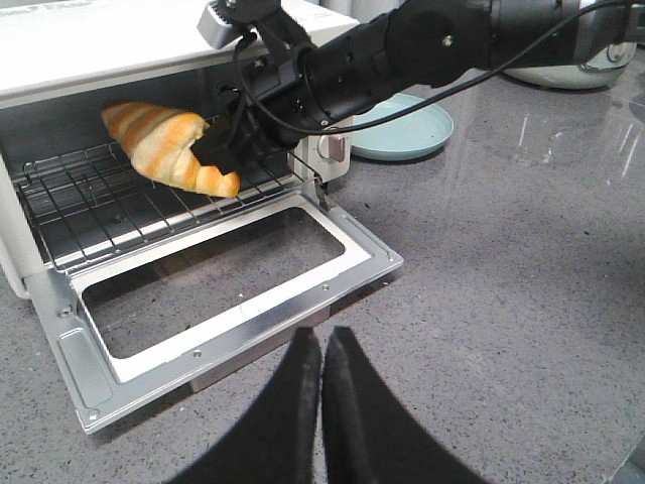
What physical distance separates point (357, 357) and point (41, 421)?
356 mm

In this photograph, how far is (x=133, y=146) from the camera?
443 mm

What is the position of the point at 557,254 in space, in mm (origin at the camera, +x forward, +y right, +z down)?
(520, 245, 36)

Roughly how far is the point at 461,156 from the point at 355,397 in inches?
25.34

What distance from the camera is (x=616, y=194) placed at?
615 mm

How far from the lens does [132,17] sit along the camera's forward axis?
18.52 inches

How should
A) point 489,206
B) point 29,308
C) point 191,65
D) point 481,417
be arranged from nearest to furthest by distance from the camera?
point 481,417 < point 191,65 < point 29,308 < point 489,206

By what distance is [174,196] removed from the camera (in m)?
0.52

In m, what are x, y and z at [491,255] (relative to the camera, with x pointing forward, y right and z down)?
(0.517, 0.175, 0.037)

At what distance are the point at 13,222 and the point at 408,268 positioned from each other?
34.7 centimetres

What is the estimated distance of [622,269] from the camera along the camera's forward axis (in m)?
0.50

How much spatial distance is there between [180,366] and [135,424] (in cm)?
5.2

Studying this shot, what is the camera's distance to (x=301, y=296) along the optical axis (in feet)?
1.36

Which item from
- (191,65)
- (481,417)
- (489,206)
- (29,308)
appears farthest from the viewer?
(489,206)

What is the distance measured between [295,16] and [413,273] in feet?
0.91

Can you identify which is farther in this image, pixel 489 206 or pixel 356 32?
pixel 489 206

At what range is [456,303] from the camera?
461 mm

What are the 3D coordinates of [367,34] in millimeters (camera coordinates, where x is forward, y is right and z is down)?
(330, 29, -123)

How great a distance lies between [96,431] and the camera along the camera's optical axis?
1.156 ft

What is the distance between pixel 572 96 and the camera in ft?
2.82

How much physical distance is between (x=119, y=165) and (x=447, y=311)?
1.242 feet

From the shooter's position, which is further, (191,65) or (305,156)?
(305,156)
